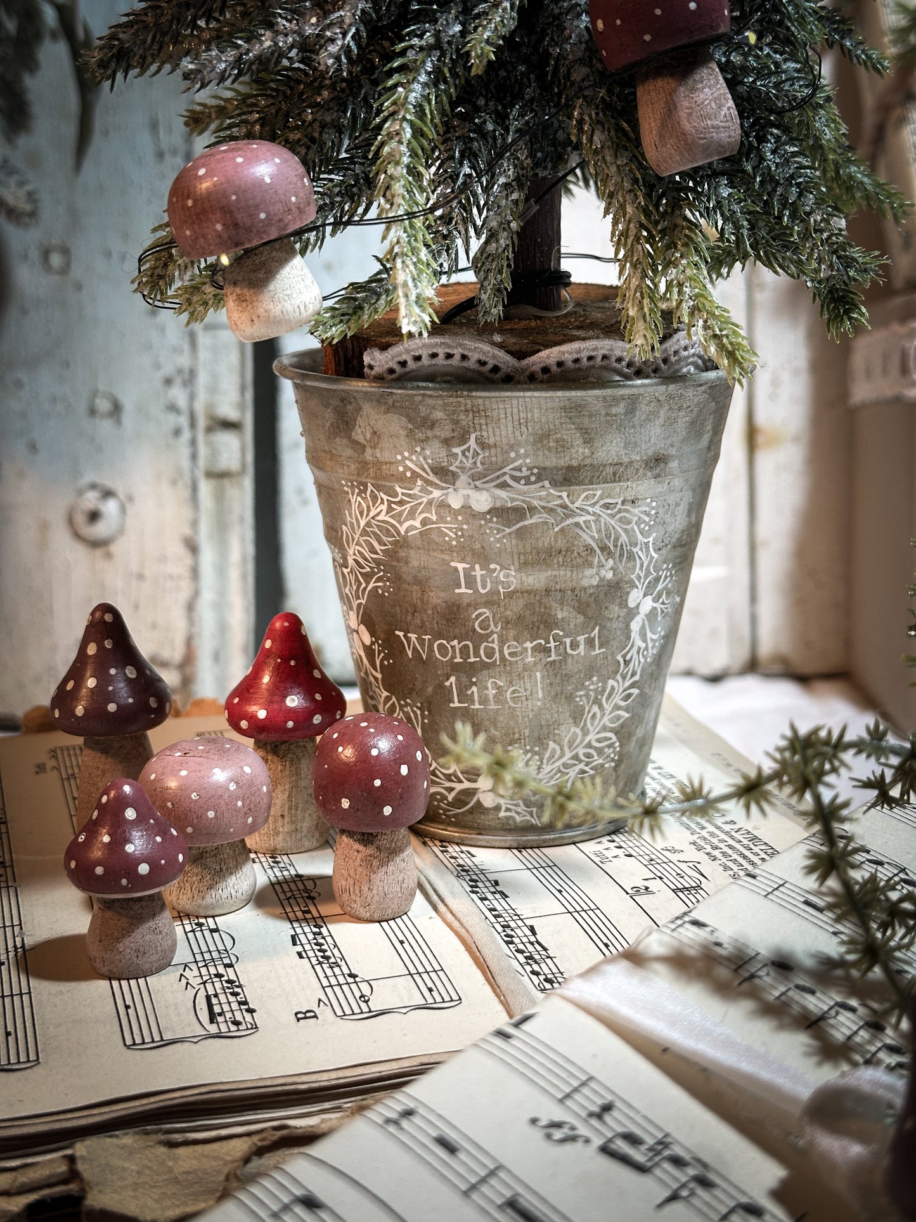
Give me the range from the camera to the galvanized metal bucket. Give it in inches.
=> 19.8
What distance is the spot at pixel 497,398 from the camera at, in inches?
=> 18.9
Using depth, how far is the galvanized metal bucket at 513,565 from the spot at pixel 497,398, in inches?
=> 1.9
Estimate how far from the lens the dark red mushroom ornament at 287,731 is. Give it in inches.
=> 20.1
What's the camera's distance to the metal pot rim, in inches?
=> 19.8
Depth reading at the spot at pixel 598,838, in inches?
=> 21.3
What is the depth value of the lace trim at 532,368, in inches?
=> 19.1
